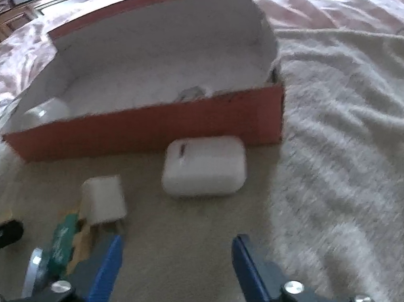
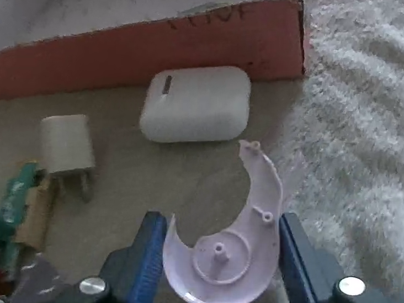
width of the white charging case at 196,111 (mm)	54
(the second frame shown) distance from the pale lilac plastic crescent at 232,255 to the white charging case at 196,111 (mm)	73
